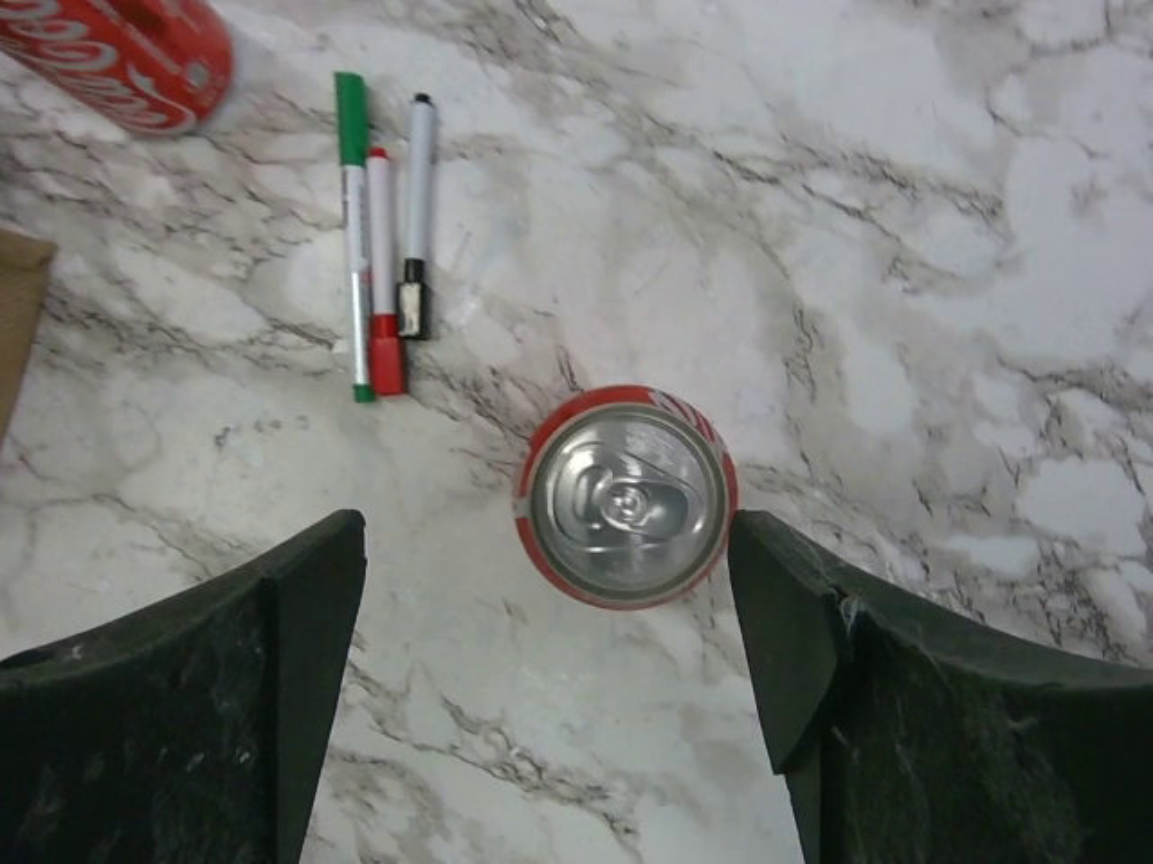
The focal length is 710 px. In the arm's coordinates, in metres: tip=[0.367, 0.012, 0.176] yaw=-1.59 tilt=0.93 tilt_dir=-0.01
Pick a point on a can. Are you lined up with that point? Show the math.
Can: pixel (629, 495)
Where the gripper would land if lowered vertically: (554, 510)
Gap right in the image ≈ 0.020 m
Gap up in the image ≈ 0.004 m
Image right, in the arm's axes = (cos(yaw), sin(yaw)) = (cos(-1.59), sin(-1.59)) = (-0.019, -1.000)
Image up, in the arm's axes = (-sin(yaw), cos(yaw)) = (1.000, -0.019)
Move = gap right * image right + gap up * image up = 0.020 * (-0.019, -1.000) + 0.004 * (1.000, -0.019) = (0.004, -0.020) m
New position = tip + move = (0.367, 0.012) + (0.004, -0.020) = (0.371, -0.008) m
Length of the move = sqrt(0.004^2 + (-0.020)^2) = 0.02040 m
Lined up (within 0.02 m)? 0.02040 >= 0.02, so no
